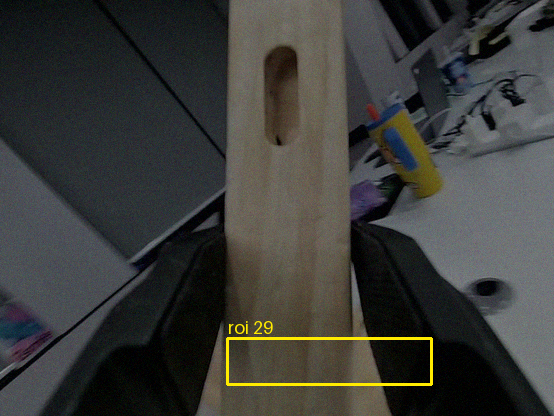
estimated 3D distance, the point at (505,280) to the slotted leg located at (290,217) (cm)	35.6
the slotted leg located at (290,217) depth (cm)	8.3
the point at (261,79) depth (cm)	8.9
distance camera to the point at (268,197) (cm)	8.5
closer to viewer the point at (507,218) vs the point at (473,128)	point at (507,218)
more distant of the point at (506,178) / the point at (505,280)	point at (506,178)
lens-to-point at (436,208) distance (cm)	53.7
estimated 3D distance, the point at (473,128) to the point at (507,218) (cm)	28.2
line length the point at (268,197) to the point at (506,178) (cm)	57.3
